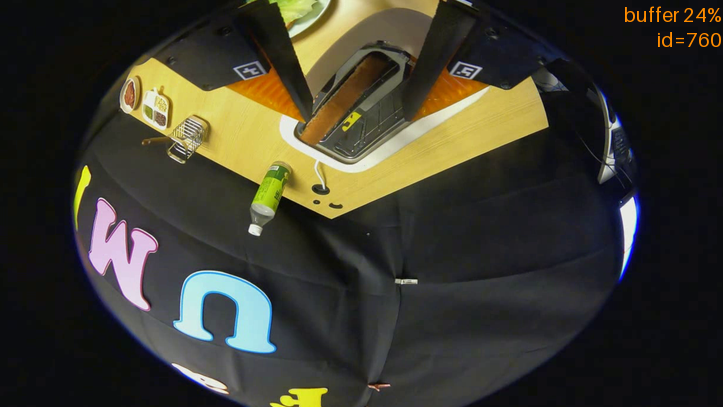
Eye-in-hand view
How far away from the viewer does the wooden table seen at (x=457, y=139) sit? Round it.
Maybe 35 centimetres.
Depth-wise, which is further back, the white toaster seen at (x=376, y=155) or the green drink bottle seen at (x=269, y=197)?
The green drink bottle lies farther out.
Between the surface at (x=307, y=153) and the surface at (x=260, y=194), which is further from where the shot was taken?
The surface at (x=260, y=194) lies farther out.
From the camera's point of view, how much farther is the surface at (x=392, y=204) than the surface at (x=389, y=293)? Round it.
I'd say 20 centimetres.
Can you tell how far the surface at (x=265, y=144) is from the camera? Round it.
40 centimetres.
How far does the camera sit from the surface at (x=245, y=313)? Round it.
42 centimetres.
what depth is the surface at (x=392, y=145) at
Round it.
About 19 centimetres.
